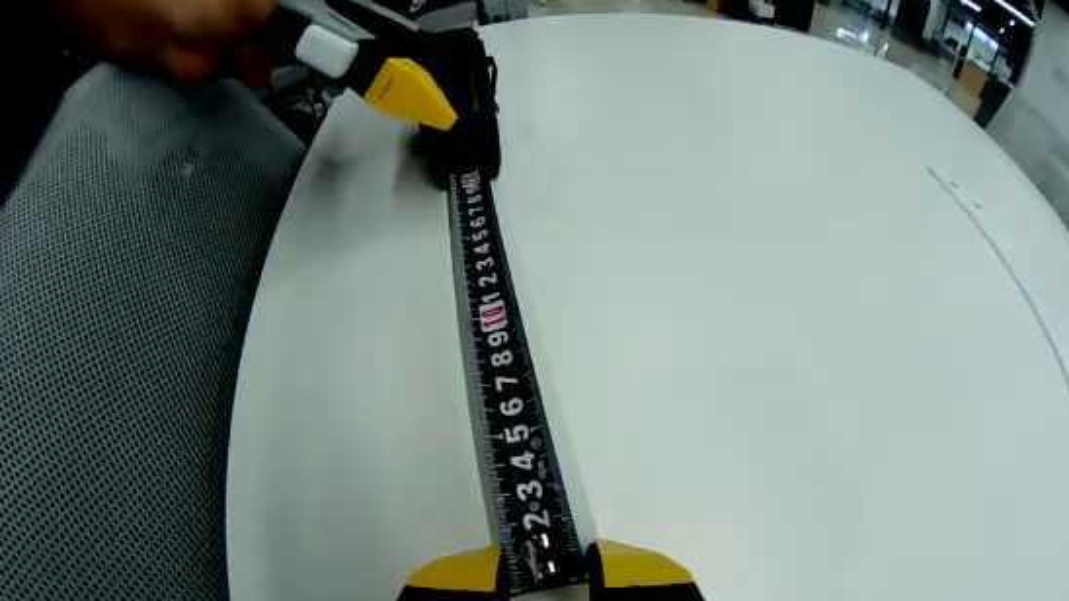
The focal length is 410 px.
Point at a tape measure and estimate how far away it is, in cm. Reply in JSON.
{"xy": [527, 498], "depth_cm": 12.3}
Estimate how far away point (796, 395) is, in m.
0.152
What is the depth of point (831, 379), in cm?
15.5
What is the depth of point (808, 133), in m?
0.267
